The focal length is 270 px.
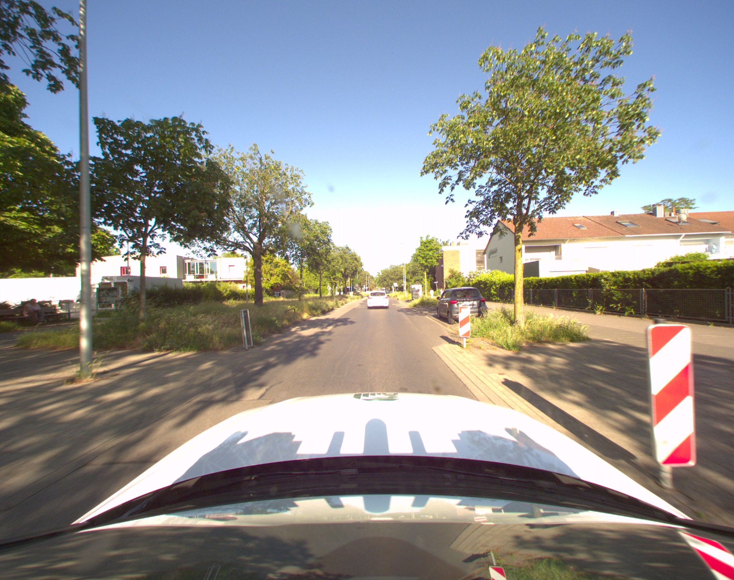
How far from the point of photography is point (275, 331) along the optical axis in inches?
428

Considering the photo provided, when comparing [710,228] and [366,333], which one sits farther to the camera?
[710,228]

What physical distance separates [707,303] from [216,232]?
51.7ft

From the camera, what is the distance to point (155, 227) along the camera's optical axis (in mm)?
8344

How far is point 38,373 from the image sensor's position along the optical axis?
509 centimetres

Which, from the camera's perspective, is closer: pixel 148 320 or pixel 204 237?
pixel 148 320

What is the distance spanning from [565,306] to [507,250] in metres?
17.2

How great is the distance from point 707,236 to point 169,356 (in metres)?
43.0

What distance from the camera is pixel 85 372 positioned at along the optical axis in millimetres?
4858

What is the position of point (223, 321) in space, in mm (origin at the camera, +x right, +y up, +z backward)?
(-4685, -1010, -8619)

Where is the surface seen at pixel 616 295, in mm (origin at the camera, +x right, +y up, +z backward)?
(10269, -308, -11564)

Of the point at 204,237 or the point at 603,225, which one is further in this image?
the point at 603,225

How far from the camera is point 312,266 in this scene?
27327 mm

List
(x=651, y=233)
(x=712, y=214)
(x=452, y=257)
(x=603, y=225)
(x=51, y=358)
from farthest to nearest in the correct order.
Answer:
(x=452, y=257) → (x=712, y=214) → (x=603, y=225) → (x=651, y=233) → (x=51, y=358)

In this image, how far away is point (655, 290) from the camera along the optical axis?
10098 millimetres

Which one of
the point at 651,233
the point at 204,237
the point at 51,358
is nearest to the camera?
the point at 51,358

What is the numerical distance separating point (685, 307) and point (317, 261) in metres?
23.8

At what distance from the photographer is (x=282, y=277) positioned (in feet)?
132

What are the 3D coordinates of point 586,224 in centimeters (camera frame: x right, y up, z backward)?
(2304, 677, -2956)

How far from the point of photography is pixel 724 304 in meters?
7.90

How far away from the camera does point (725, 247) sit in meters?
26.6

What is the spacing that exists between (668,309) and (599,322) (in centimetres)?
228

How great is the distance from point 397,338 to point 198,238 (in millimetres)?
6994
